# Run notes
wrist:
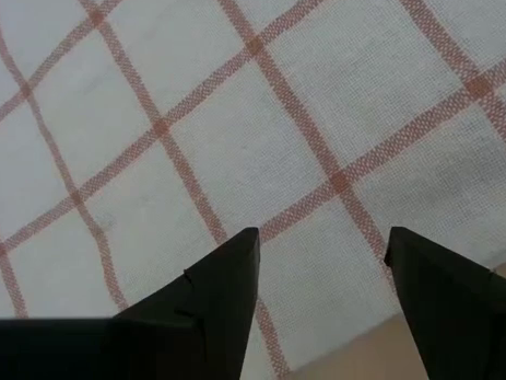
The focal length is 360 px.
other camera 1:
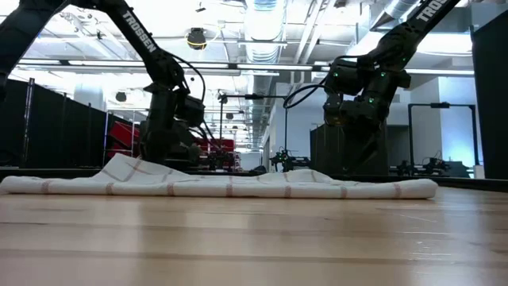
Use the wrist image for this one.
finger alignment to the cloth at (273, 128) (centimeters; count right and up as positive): (-1.9, 2.5)
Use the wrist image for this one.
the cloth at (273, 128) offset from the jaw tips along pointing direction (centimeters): 5.3
